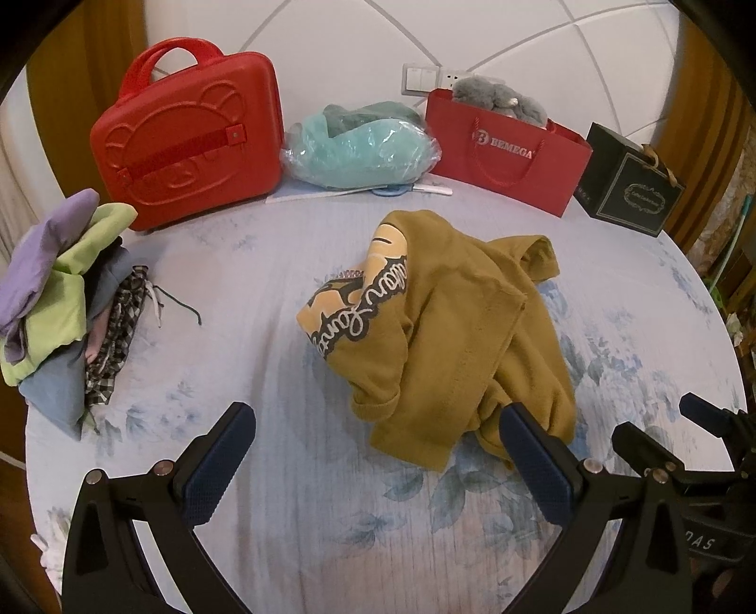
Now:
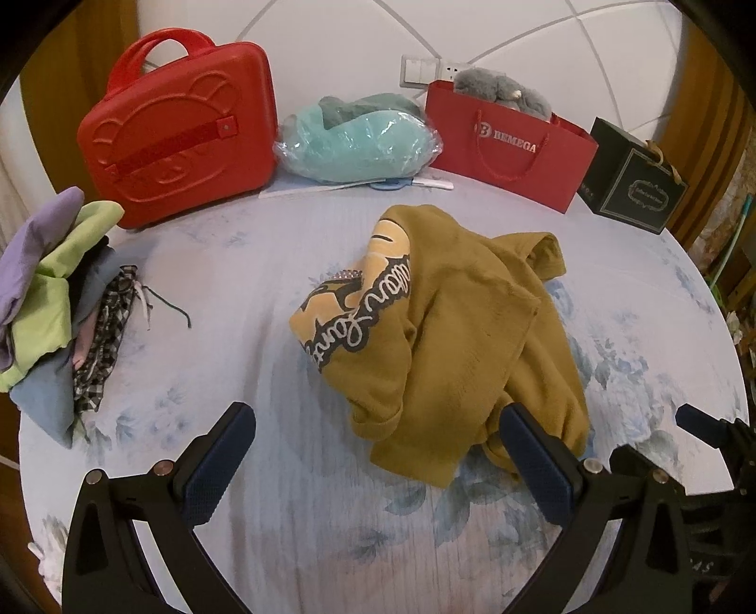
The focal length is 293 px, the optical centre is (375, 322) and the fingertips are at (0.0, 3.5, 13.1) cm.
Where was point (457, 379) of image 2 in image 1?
[450, 369]
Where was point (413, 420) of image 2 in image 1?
[409, 406]
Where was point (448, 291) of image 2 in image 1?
[443, 289]
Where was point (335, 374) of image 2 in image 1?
[339, 360]
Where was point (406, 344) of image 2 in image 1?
[403, 335]
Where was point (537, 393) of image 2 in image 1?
[525, 382]
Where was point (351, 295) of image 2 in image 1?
[353, 292]
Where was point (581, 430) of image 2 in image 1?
[569, 418]
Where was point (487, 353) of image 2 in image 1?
[478, 345]
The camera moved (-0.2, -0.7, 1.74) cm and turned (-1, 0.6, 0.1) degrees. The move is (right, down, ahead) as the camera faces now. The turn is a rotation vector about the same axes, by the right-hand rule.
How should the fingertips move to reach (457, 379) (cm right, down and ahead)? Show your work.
In image 1: (450, 369)
Lens distortion: too large to triangulate
Depth by eye ~ 16.1 cm
Right of the camera ~ 4.7 cm
Down from the camera ~ 3.3 cm
From the fingertips = (right, down, depth) - fingertips = (4.7, 3.3, 16.1) - (0.0, 3.5, 13.1) = (4.7, -0.2, 3.0) cm
Would closing now pinch that exact spot? no
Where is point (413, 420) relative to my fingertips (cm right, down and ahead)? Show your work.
In image 1: (409, 406)
Lens distortion: small
Without the rotation = (409, 406) rotated by (1, -0.6, -0.1) degrees = (406, 400)
Shift in y = 400 - 420 = -20 px
Pixels from centre = 400 - 322 = 78 px
Depth = (focal length * move down - pixels from centre * move ahead) / shift = (293 * (-0.7) - 78 * 1.74) / (-20) = (-205.1 - 135.72) / (-20) = -340.82 / (-20) = 17.0 cm
Right of the camera ~ 2.3 cm
Down from the camera ~ 5.9 cm
From the fingertips = (right, down, depth) - fingertips = (2.3, 5.9, 17.0) - (0.0, 3.5, 13.1) = (2.3, 2.4, 3.9) cm
Would closing now pinch that exact spot? no
